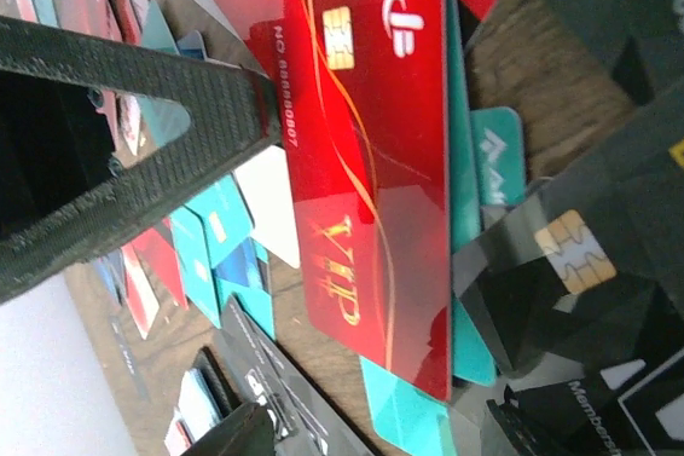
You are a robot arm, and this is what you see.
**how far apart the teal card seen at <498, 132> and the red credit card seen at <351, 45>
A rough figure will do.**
~36 mm

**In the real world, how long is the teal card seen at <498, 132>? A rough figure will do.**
It's 16 mm long.

